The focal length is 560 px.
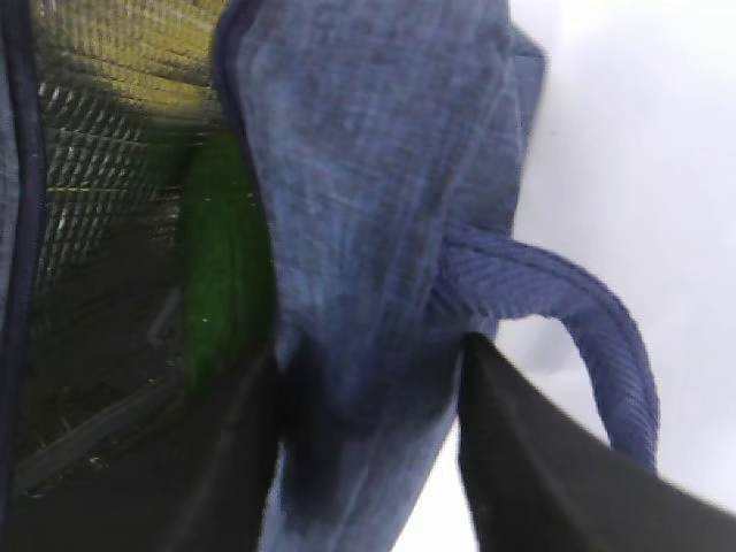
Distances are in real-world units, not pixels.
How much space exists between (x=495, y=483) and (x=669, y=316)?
0.637 ft

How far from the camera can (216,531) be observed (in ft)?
0.23

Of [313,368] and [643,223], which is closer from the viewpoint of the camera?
[313,368]

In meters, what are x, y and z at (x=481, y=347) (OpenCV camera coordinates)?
(0.021, 0.018, 0.109)

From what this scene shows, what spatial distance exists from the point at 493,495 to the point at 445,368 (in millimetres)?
33

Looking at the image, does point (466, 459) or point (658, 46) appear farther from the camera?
point (658, 46)

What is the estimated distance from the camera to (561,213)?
10.84 inches

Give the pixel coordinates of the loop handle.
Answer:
[576, 311]

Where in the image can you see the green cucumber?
[225, 276]

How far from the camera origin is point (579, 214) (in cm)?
27.1

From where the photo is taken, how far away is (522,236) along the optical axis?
0.931ft

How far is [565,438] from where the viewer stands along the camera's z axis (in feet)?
0.26

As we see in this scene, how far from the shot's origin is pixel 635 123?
26.1cm

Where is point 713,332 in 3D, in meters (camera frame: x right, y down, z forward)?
(0.143, 0.033, 0.237)

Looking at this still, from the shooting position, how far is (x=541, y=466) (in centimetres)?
7.2

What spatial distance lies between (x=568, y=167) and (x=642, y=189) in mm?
35

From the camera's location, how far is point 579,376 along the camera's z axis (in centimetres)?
26.4

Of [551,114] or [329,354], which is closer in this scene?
[329,354]

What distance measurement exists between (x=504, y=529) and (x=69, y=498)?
0.06 metres
